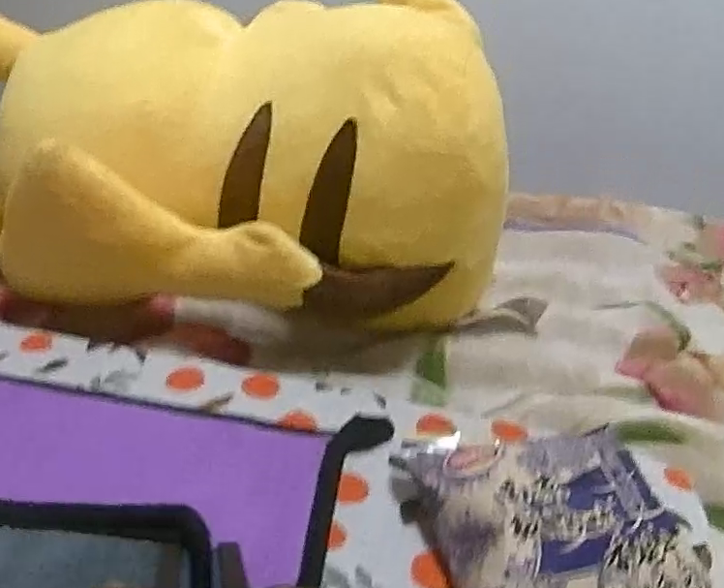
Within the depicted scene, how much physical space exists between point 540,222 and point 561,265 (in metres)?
0.098

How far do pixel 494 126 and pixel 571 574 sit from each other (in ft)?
0.971

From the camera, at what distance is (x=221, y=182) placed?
46.7 centimetres

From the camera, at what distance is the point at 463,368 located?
19.01 inches

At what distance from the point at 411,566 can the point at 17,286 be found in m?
0.340

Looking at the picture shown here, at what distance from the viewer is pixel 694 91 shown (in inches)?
55.36

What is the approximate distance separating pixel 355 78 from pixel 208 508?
28.4 cm

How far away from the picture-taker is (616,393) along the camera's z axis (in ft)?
1.530

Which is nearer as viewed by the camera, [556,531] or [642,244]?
[556,531]

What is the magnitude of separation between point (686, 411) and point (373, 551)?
282mm

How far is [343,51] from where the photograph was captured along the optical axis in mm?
457

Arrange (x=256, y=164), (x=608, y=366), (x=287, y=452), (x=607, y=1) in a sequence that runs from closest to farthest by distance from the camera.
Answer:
(x=287, y=452) < (x=256, y=164) < (x=608, y=366) < (x=607, y=1)

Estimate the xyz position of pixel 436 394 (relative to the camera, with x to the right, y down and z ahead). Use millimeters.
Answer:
(49, 64, 462)

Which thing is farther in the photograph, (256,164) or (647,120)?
(647,120)

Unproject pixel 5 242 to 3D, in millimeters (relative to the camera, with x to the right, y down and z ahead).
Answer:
(-231, -39, 429)

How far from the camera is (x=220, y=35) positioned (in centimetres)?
49.8

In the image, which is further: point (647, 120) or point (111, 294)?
point (647, 120)

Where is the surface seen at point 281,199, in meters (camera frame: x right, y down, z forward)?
(-0.051, -0.061, 0.457)

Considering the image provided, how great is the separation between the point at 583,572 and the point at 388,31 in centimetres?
35.2

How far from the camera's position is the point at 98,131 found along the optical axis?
1.475ft

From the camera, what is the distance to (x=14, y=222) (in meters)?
0.411

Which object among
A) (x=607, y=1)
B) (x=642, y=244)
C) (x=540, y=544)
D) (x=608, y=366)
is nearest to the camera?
(x=540, y=544)

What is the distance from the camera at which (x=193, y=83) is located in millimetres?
472
